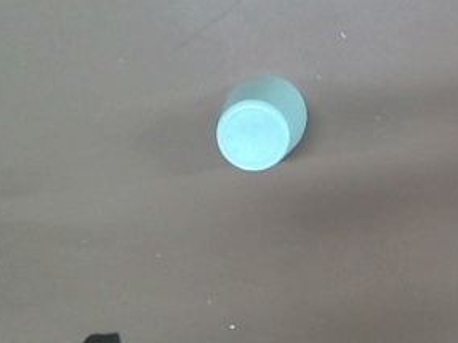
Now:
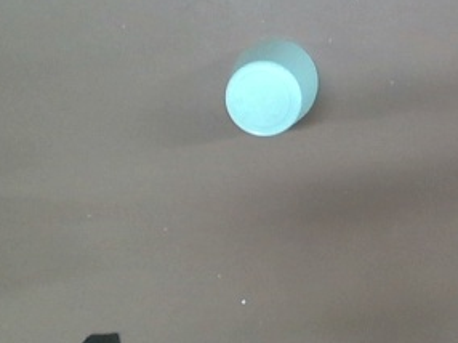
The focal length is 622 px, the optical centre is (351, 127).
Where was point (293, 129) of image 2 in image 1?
[283, 161]
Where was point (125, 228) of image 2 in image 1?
[119, 253]
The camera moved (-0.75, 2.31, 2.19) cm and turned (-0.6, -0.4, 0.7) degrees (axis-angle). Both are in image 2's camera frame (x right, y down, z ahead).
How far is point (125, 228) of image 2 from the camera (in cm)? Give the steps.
Same point in image 1: (119, 253)
Lens distortion: small
With the camera's turn undone = (119, 253) rotated by (0.6, 0.4, -0.7) degrees = (126, 249)
Parallax in y = 249 − 228 = 21 px
Pixels from centre = 249 − 127 = 122 px
Depth = (focal length × move down − pixels from centre × move ahead) ÷ parallax = (622 × 2.31 − 122 × 2.19) ÷ 21 = (1436.82 − 267.18) ÷ 21 = 1169.64 ÷ 21 = 55.7 cm
